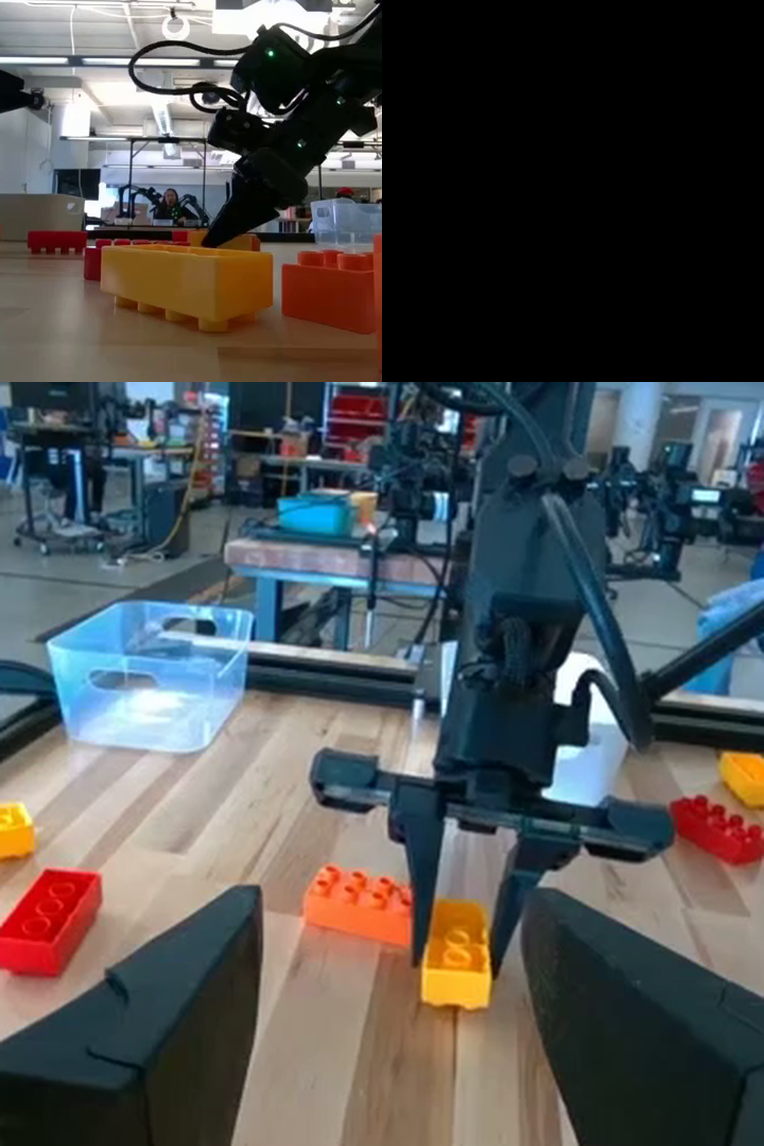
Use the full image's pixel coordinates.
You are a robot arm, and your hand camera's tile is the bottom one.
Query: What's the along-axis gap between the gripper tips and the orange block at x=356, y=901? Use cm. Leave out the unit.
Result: 26.5
